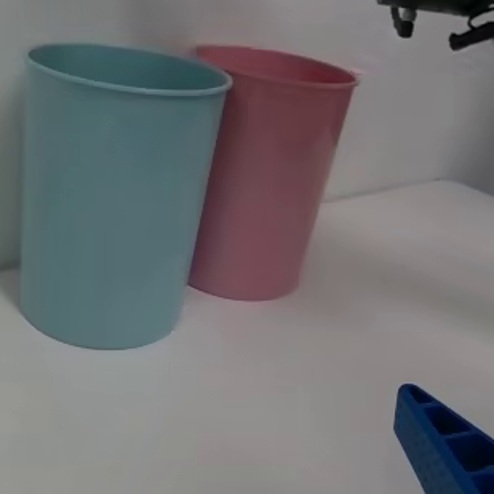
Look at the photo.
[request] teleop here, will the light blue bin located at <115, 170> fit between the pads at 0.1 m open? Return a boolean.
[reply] False
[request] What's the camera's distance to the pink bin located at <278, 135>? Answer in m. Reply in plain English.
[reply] The pink bin located at <278, 135> is at a depth of 0.527 m.
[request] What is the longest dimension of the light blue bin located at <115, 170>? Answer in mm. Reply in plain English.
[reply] Physically, the light blue bin located at <115, 170> is about 265 mm in length.
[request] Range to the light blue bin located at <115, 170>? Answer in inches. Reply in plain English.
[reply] The range from the camera to the light blue bin located at <115, 170> is 17.2 in.
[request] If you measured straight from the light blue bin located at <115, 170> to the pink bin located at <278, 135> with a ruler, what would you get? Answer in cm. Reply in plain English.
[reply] Going straight from the light blue bin located at <115, 170> to the pink bin located at <278, 135> covers 16.3 cm.
